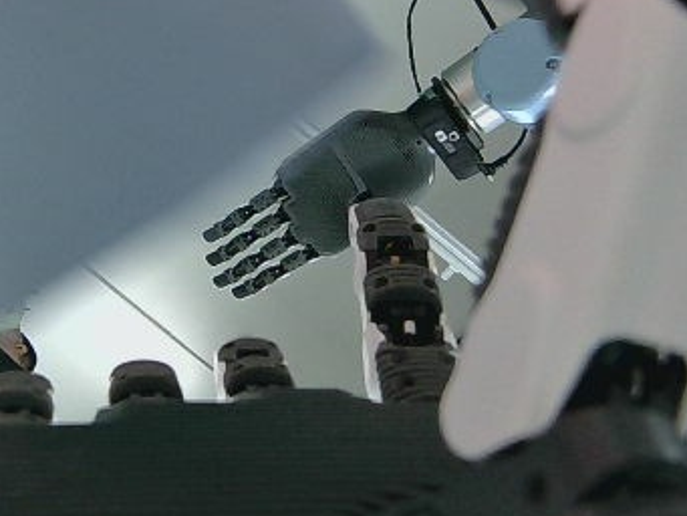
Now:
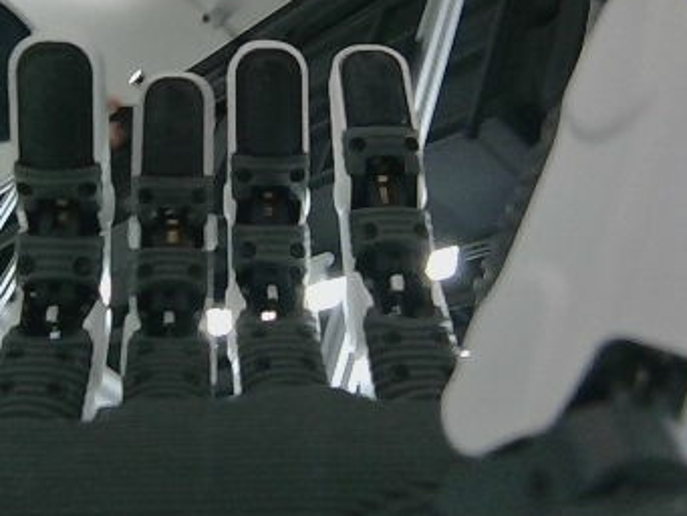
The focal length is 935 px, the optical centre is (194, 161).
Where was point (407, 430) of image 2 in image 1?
on the gripper
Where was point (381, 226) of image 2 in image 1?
moved
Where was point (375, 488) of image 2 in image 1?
on the gripper
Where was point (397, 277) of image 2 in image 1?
moved
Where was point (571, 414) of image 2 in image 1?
on the gripper
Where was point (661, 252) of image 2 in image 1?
moved
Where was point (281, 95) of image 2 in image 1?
moved
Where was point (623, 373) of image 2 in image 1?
on the gripper
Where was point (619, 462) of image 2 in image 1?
on the gripper
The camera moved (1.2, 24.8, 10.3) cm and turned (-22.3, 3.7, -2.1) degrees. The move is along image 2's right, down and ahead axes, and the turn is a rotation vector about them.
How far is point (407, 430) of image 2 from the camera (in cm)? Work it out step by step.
Same point in image 1: it moves with the camera, so can't triangulate
Estimated depth ≈ 11.8 cm
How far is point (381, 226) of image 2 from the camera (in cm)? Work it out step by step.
Same point in image 1: it moved, so can't triangulate
Estimated depth ≈ 19.5 cm
